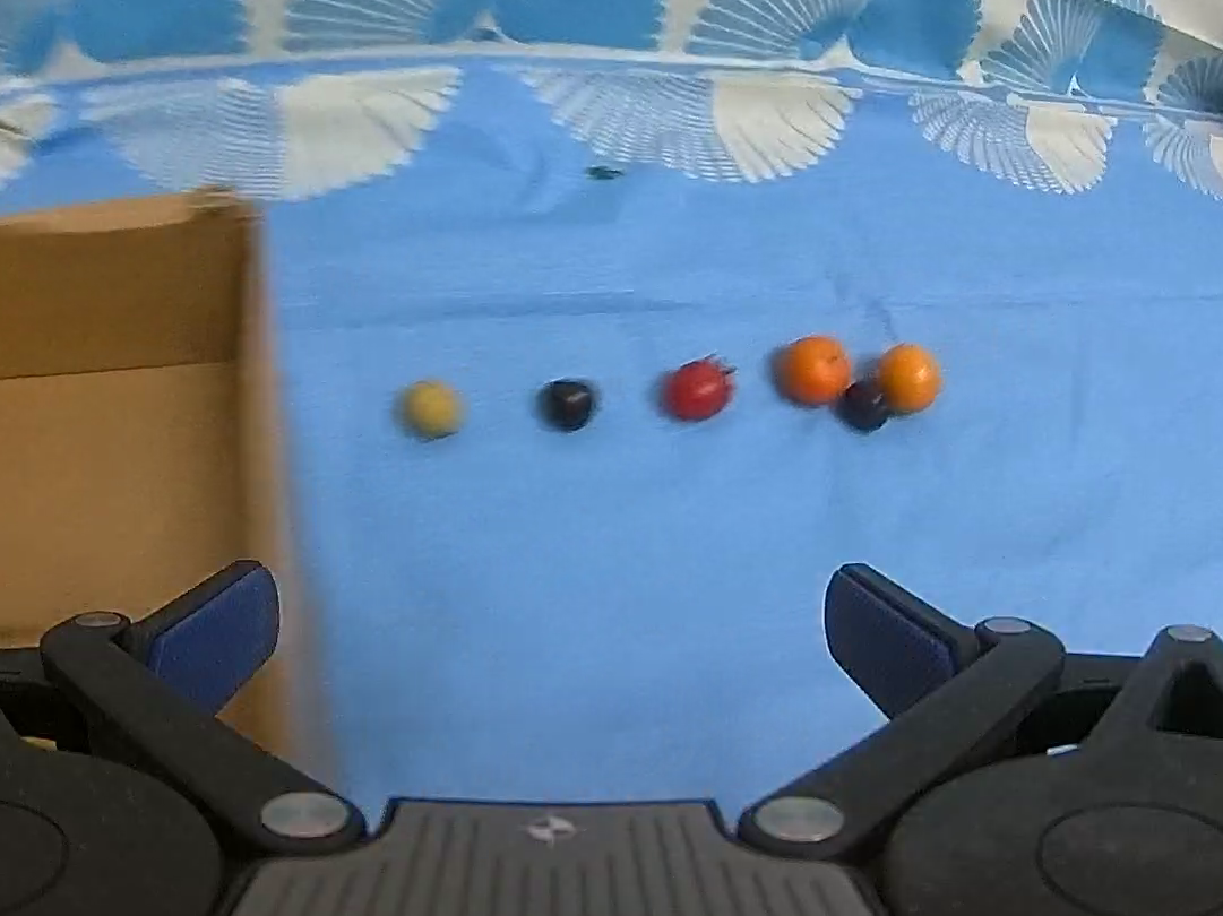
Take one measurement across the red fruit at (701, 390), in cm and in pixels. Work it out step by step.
Real size ≈ 3.7 cm
Edge pixels: (661, 390), (734, 390)
Size in the image = 734 − 661 = 73 px
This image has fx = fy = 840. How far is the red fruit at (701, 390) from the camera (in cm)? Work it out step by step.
Distance from the camera = focal length × real size ÷ size in the image = 840 × 3.7 ÷ 73 = 42.6 cm
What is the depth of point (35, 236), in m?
0.295
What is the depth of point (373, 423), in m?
0.407
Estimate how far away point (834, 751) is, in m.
0.329
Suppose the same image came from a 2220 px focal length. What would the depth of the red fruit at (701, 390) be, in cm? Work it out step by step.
Distance from the camera = focal length × real size ÷ size in the image = 2220 × 3.7 ÷ 73 = 112.5 cm
